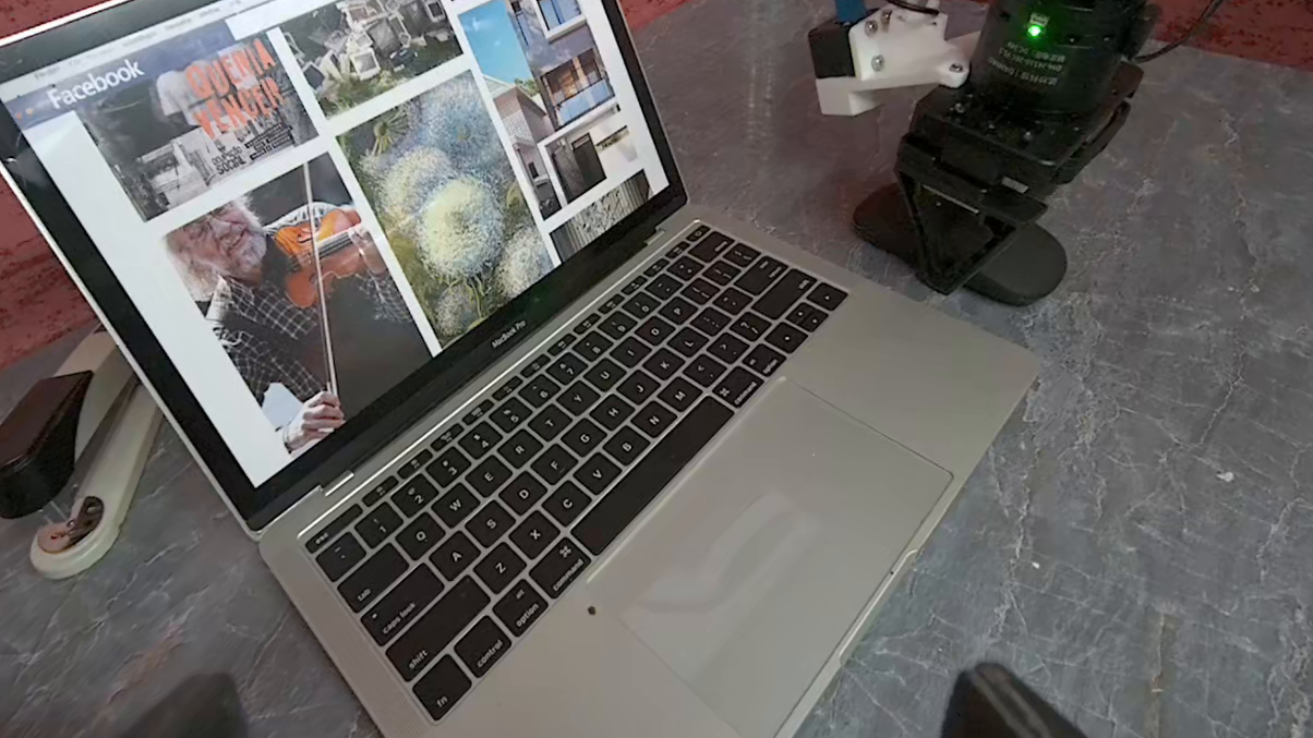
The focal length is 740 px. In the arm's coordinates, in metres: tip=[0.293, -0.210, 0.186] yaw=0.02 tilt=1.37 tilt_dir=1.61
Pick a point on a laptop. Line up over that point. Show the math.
Laptop: pixel (583, 445)
Where the gripper would land: below the picture
Error right in the picture ≈ -0.023 m
Error up in the picture ≈ 0.183 m
Picture right, in the arm's axes = (cos(yaw), sin(yaw)) = (cos(0.02), sin(0.02)) = (1.000, 0.020)
Picture up, in the arm's axes = (-sin(yaw), cos(yaw)) = (-0.020, 1.000)
Move = error right · picture right + error up · picture up = -0.023 · (1.000, 0.020) + 0.183 · (-0.020, 1.000) = (-0.027, 0.183) m
Goal = tip + move = (0.293, -0.210) + (-0.027, 0.183) = (0.266, -0.027) m
Distance to move = √((-0.027)² + 0.183²) = 0.185 m
Lined up already (within 0.02 m)? 0.185 ≥ 0.02, so no
